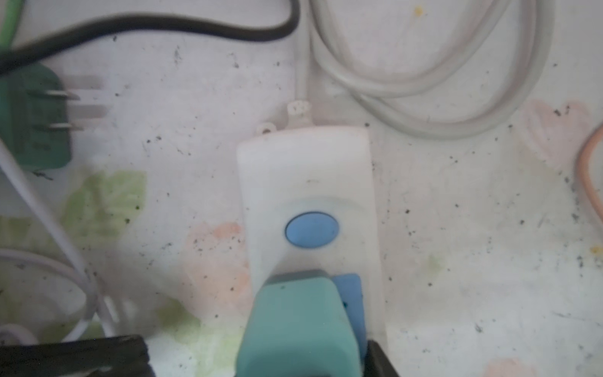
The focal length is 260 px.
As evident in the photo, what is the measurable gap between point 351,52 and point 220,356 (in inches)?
5.93

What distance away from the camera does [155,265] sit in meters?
0.124

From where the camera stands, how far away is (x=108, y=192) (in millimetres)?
126

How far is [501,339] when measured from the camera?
12.0cm

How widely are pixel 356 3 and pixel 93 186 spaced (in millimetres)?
147

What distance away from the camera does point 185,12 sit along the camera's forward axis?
127mm

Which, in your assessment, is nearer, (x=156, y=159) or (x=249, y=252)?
(x=249, y=252)

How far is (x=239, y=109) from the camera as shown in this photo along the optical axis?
0.125m

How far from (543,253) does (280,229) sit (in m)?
0.134

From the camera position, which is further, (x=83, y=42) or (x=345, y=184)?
(x=83, y=42)

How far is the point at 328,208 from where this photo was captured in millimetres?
94

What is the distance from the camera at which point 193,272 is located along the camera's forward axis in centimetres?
12.4

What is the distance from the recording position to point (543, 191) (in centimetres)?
12.1

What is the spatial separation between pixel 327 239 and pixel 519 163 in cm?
10.7

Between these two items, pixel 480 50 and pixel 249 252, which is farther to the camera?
pixel 480 50

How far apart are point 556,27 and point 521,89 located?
32 millimetres

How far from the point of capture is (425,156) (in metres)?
0.123

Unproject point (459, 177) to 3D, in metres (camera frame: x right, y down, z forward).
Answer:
(0.078, -0.005, 0.122)

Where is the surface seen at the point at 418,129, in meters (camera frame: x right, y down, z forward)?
(0.057, -0.026, 0.123)

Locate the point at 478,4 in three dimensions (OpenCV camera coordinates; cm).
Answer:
(8.4, -8.1, 12.4)

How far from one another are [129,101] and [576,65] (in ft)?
0.703
